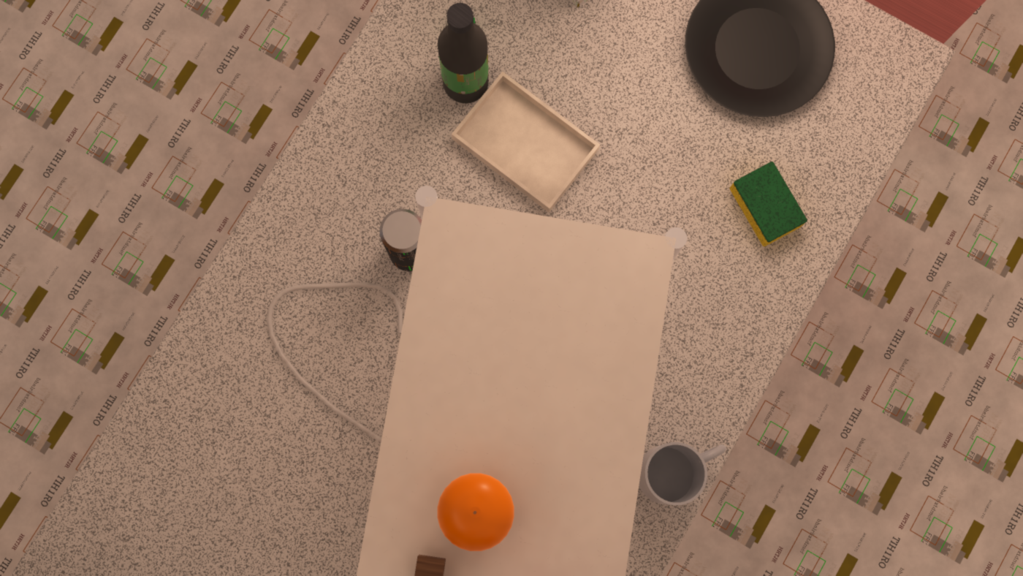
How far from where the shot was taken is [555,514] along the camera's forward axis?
105.3 cm

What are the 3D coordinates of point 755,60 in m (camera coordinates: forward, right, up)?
(1.659, 0.319, 0.297)

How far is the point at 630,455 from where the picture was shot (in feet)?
3.483

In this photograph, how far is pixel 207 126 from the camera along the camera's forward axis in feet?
7.908

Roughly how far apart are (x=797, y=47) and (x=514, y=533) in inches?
34.80

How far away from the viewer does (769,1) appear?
1.668m

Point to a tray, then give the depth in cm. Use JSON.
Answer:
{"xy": [525, 141], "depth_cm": 164.0}

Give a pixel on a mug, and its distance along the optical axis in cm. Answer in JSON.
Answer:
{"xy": [675, 472], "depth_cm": 157.3}

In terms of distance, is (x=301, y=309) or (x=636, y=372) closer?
(x=636, y=372)

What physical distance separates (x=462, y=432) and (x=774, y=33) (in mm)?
846

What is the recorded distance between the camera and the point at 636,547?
1.562 m

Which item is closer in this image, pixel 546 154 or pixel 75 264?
pixel 546 154

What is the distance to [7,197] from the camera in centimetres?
238.5

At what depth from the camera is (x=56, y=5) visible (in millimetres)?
2446

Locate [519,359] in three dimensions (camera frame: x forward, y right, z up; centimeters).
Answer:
(107.4, 0.7, -6.0)

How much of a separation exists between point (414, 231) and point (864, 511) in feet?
3.964

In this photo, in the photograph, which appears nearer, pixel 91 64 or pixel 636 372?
pixel 636 372

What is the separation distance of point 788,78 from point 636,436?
29.77 inches

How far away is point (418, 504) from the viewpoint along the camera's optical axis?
3.458ft
